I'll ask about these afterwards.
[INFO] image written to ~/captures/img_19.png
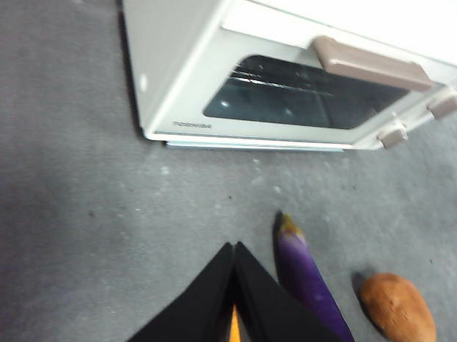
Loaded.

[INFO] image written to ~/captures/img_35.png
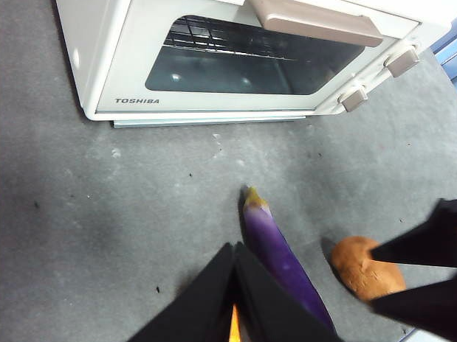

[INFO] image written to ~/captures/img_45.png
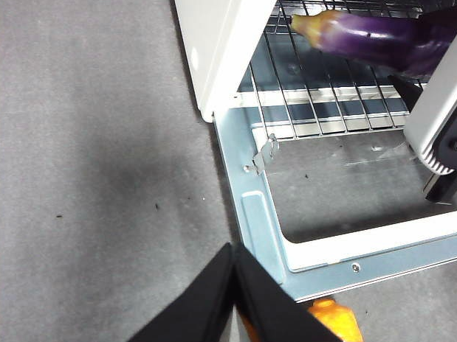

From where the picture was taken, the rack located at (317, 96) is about 32.0 cm away.
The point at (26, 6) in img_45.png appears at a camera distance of 33.6 cm.
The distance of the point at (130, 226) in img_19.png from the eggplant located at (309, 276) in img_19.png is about 18.4 cm.
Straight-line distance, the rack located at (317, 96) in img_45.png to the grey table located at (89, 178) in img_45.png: 21.9 cm.
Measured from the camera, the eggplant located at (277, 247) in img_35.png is 33.4 cm away.
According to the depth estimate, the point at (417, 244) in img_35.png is 27.5 cm from the camera.
